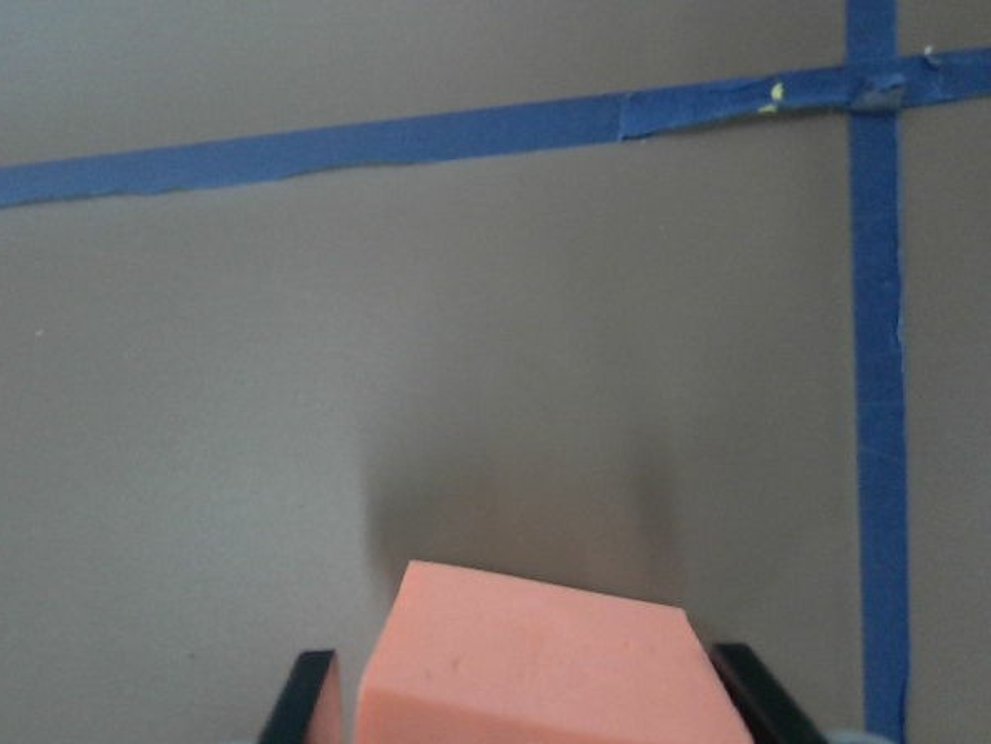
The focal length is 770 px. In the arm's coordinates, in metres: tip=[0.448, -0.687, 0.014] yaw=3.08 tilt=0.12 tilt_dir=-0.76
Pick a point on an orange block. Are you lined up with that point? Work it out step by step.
Orange block: pixel (510, 688)
Where the gripper would land: (522, 654)
Offset right in the image ≈ 0.000 m
Offset up in the image ≈ 0.016 m (measured in the arm's xy plane; from this camera angle, the point appears below the landing spot)
Image right, in the arm's axes = (cos(yaw), sin(yaw)) = (cos(3.08), sin(3.08)) = (-0.998, 0.062)
Image up, in the arm's axes = (-sin(yaw), cos(yaw)) = (-0.062, -0.998)
Move = offset right × image right + offset up × image up = 0.000 × (-0.998, 0.062) + 0.016 × (-0.062, -0.998) = (-0.001, -0.016) m
New position = tip + move = (0.448, -0.687) + (-0.001, -0.016) = (0.447, -0.703) m
Distance to move = √((-0.001)² + (-0.016)²) = 0.016 m
Lined up (within 0.02 m)? 0.016 < 0.02, so yes
